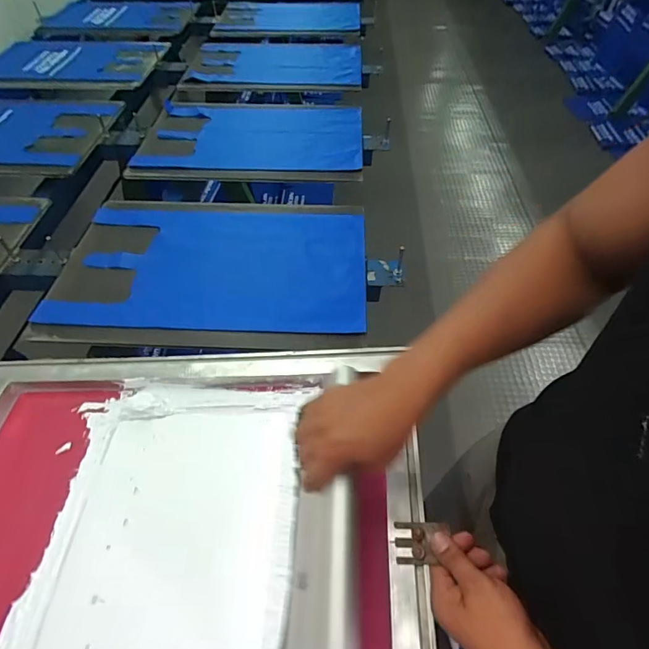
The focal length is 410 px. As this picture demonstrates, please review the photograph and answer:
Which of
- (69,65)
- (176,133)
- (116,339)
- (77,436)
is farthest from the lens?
(69,65)

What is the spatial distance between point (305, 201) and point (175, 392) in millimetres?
1892

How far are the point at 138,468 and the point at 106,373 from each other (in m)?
0.16

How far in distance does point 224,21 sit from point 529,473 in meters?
1.94

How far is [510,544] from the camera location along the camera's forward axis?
45.9cm

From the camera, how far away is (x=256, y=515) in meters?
0.48

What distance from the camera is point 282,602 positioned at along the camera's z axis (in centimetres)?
39.4

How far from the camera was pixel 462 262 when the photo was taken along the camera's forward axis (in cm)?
192.1

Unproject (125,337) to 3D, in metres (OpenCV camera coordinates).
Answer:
(-0.348, 0.022, 0.710)

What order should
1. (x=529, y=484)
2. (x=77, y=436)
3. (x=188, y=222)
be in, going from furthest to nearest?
(x=188, y=222), (x=77, y=436), (x=529, y=484)

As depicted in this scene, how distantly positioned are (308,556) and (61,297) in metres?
0.63

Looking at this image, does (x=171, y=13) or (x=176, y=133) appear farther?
(x=171, y=13)

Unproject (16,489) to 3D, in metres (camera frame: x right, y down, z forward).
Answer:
(-0.398, 0.213, 0.526)

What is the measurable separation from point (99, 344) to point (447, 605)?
642 mm

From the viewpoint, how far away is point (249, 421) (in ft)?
1.79

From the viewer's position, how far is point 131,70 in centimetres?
134.9

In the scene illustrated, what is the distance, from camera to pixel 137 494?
19.93 inches

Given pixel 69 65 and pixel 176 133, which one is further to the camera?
pixel 69 65

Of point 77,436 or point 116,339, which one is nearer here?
point 77,436

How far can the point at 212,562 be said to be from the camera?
0.46 m

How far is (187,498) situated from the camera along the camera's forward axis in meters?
0.50

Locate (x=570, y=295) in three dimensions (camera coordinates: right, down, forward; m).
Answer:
(0.231, -0.028, 0.383)

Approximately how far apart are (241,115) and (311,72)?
0.37 m
